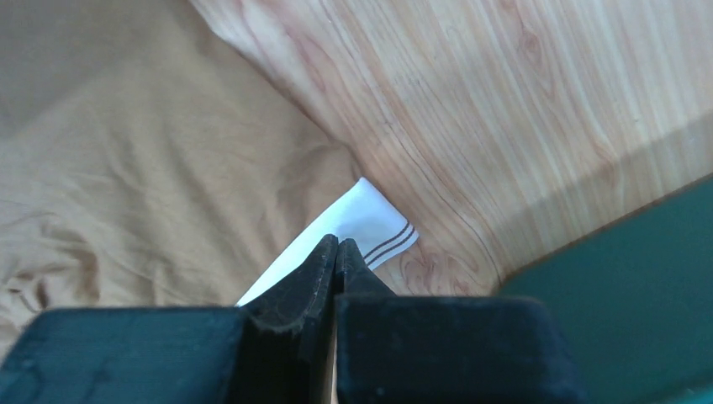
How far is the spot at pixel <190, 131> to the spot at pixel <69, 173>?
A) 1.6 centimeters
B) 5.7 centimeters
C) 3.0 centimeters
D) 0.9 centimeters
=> B
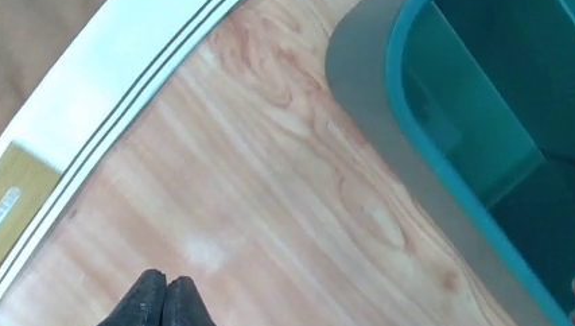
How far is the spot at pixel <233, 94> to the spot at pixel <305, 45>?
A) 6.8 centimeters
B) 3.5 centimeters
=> B
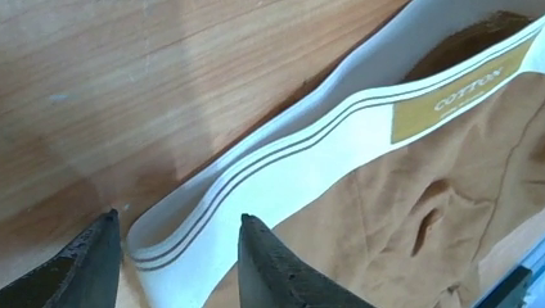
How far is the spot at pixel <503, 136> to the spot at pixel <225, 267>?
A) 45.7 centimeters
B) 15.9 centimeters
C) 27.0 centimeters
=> B
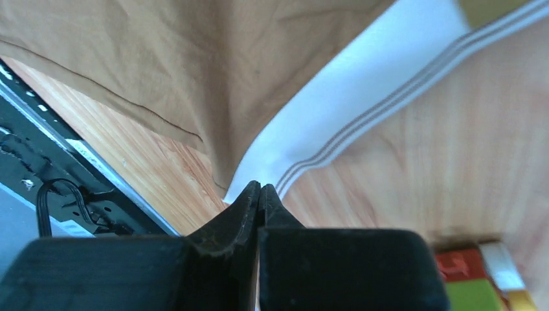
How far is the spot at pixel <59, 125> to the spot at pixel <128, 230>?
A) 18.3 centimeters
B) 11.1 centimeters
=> B
